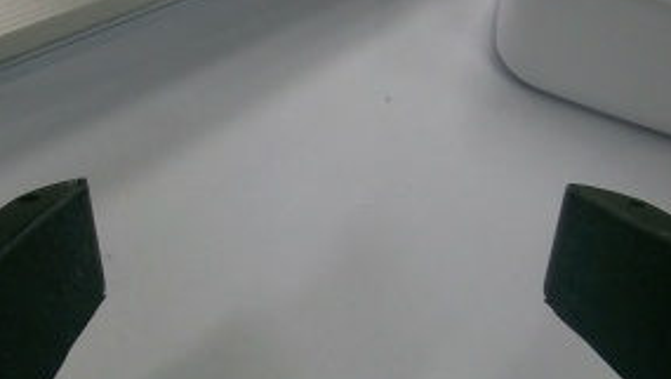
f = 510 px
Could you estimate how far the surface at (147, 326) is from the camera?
13.7 centimetres
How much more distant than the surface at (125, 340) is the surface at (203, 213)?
2.9 centimetres
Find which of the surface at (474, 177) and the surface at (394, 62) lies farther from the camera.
the surface at (394, 62)
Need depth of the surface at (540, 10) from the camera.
21.2 centimetres
